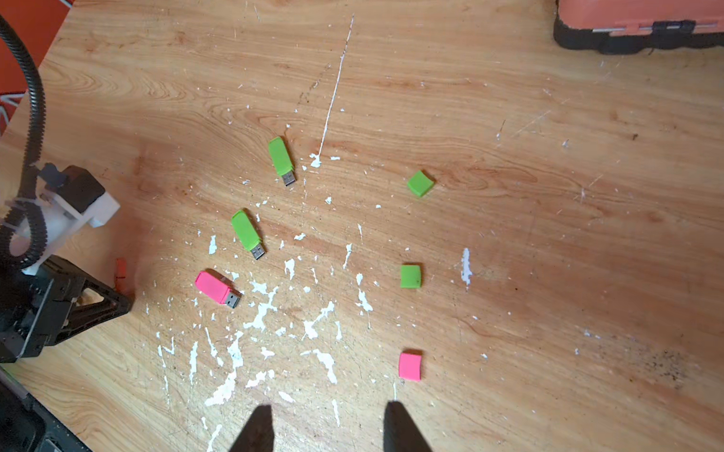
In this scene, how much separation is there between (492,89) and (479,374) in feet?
0.771

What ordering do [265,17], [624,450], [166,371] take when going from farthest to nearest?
1. [265,17]
2. [166,371]
3. [624,450]

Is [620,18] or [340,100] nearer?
[620,18]

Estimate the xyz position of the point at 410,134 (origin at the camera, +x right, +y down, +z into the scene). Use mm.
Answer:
(45, -83, 321)

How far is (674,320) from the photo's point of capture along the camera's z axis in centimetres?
24.0

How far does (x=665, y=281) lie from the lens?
24.7 centimetres

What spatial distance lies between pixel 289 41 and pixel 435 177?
0.244 metres

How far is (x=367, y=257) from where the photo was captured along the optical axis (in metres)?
0.295

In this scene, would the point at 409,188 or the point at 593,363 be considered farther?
the point at 409,188

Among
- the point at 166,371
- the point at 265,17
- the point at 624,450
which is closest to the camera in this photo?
the point at 624,450

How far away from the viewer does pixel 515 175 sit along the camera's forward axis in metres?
0.289

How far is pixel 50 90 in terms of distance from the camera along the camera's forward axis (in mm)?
474

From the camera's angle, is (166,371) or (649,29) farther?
(166,371)

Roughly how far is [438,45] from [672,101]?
194 mm

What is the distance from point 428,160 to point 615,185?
0.471 ft

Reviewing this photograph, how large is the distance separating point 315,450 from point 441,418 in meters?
0.107

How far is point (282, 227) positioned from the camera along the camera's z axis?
1.054ft

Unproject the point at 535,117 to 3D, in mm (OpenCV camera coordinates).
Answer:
(149, -87, 300)

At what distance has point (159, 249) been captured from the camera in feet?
1.133

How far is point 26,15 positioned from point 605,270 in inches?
34.79

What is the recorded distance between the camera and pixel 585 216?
0.885ft

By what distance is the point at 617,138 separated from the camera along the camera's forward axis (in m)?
0.281

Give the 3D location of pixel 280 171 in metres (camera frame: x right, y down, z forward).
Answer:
(-0.087, -0.054, 0.332)
